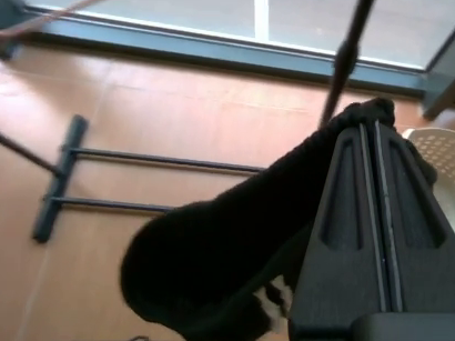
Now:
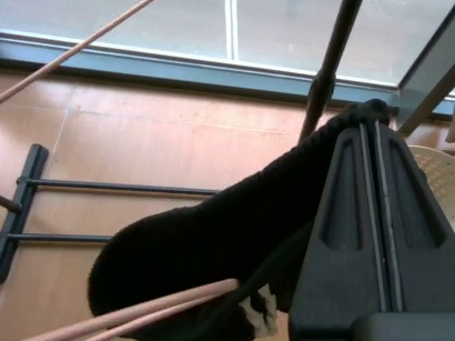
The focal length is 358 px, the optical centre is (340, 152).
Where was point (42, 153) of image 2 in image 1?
[83, 124]
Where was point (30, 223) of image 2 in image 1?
[72, 188]
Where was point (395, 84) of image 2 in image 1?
[422, 68]
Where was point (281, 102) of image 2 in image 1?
[308, 82]
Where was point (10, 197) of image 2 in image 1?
[54, 163]
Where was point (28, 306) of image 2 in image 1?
[70, 263]
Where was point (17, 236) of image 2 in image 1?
[60, 199]
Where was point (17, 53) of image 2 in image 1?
[61, 29]
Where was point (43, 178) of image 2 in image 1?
[84, 147]
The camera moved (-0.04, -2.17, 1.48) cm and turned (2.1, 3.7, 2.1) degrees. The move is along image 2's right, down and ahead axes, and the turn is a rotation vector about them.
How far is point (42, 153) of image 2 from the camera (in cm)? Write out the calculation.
Same point in image 1: (83, 124)
Lens distortion: small
Without the rotation = (83, 124) rotated by (-2.1, -3.7, -2.1) degrees = (46, 146)
Shift in y = 146 - 153 = -7 px, too small to triangulate
Estimated depth ~ 107.5 cm
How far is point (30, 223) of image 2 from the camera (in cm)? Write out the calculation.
Same point in image 1: (72, 188)
Lens distortion: too large to triangulate
Estimated depth ~ 100.8 cm
